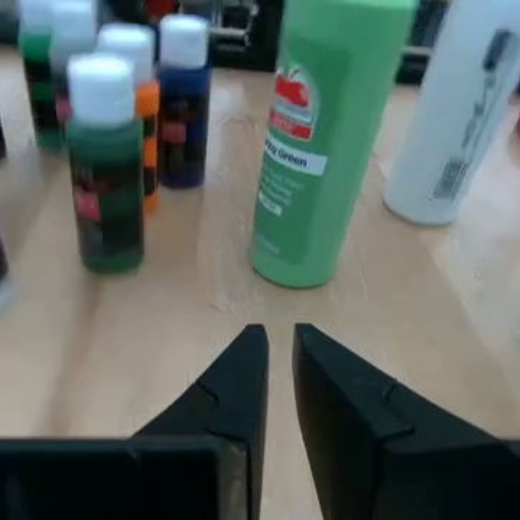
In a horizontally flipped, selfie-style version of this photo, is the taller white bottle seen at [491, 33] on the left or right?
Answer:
left
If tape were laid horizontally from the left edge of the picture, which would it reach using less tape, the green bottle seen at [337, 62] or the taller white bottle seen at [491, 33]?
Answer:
the green bottle
